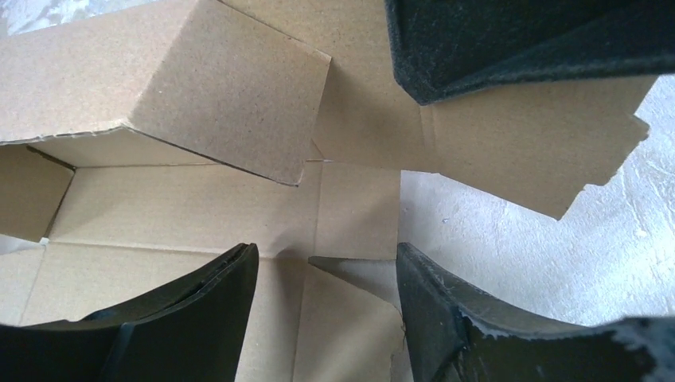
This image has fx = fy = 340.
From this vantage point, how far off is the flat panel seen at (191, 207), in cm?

Approx. 19.7 cm

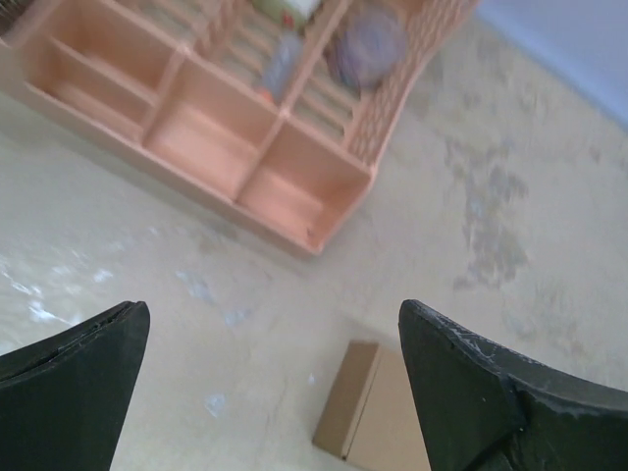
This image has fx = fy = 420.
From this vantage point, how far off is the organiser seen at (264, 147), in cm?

Approx. 30.4 cm

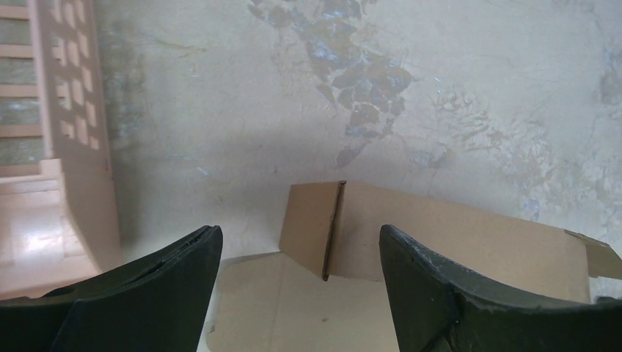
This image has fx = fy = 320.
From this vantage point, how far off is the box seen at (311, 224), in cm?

Approx. 18.7 cm

